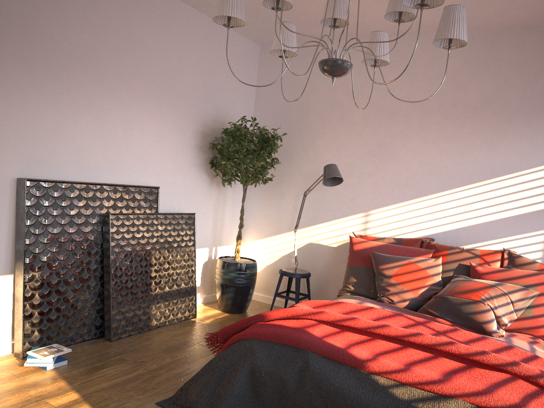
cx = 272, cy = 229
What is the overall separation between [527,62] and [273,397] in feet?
11.4

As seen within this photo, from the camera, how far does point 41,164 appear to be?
10.9 ft

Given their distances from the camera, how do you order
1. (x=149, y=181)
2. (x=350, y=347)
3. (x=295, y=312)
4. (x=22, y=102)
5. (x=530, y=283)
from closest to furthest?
(x=350, y=347)
(x=295, y=312)
(x=22, y=102)
(x=530, y=283)
(x=149, y=181)

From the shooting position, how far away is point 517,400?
85.5 inches

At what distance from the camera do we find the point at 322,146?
16.4ft

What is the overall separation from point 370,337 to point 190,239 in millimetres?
2289

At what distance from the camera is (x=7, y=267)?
10.5ft

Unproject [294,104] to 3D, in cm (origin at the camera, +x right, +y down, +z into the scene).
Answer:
(25, -137, 516)

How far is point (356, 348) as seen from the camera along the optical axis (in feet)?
8.66

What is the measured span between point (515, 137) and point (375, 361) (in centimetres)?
266

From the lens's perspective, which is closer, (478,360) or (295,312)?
(478,360)

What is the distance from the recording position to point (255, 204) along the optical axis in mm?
5462

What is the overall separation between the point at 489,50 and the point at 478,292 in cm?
222

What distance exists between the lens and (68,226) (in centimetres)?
346

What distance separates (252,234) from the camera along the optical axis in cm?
550

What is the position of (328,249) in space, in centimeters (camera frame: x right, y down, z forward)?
(60, 21, 500)

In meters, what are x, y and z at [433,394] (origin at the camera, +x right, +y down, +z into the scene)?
(0.79, 0.81, 2.31)

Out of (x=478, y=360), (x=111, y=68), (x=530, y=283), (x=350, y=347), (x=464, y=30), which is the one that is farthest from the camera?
(x=111, y=68)

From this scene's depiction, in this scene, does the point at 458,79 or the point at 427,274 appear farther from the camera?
the point at 458,79

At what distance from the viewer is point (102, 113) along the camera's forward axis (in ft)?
12.1

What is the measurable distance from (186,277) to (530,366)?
9.84 feet

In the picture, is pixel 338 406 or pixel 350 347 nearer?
pixel 338 406

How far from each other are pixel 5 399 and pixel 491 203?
3.96 m
